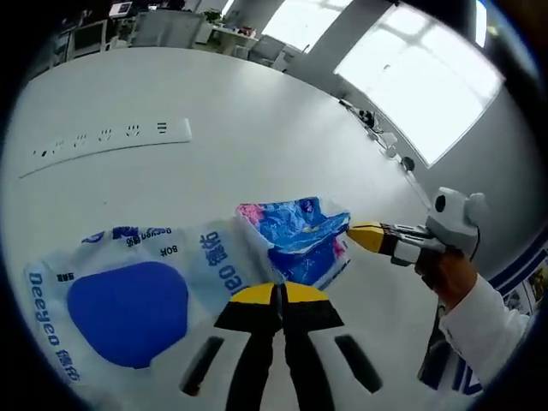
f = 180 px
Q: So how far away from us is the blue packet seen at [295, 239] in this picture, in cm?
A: Roughly 16.0 cm.
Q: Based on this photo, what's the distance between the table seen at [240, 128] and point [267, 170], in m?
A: That's roughly 0.093 m.
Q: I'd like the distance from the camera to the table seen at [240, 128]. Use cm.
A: Roughly 27.0 cm from the viewpoint.
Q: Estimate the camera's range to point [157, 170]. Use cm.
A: The depth is 15.8 cm.
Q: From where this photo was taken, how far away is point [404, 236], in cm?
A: Roughly 18.4 cm from the viewpoint.
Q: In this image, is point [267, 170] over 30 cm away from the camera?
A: no
